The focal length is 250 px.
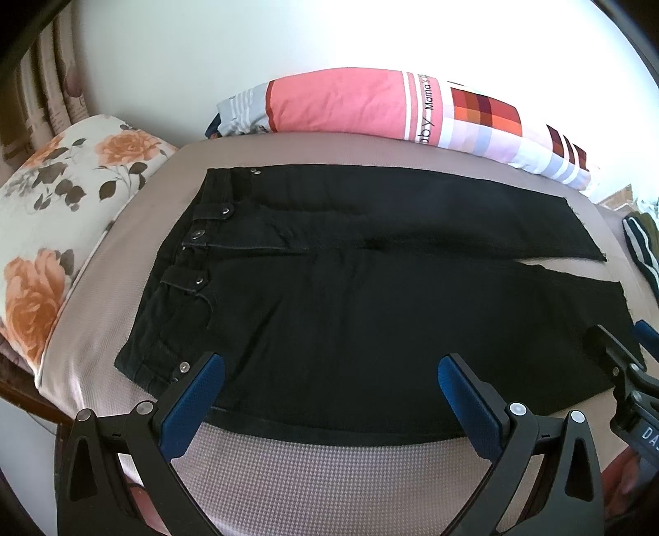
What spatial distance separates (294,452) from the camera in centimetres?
16.5

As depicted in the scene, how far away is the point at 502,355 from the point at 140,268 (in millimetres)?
448

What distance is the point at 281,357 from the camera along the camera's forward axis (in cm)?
20.9

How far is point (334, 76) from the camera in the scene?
40.4cm

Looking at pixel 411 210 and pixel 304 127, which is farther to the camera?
pixel 304 127

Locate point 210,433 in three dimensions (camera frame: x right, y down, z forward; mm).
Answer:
(-101, 131, 169)

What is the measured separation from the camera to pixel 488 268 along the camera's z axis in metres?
0.26

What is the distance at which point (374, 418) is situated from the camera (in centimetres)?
17.8

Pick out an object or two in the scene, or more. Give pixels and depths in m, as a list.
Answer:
- bed [329, 478]: 0.151 m

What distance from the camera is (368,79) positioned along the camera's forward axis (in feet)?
1.29

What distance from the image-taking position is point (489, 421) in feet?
0.20

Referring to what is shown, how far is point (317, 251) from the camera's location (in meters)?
0.27

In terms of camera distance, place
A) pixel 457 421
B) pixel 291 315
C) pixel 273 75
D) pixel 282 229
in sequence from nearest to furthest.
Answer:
pixel 457 421, pixel 291 315, pixel 282 229, pixel 273 75

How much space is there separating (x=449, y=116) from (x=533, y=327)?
0.41 metres

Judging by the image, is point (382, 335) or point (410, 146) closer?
point (382, 335)

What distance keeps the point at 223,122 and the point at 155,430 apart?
65.0 cm

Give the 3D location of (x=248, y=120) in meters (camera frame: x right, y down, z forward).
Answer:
(-0.185, -0.358, 0.469)

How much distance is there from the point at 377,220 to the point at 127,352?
309 millimetres
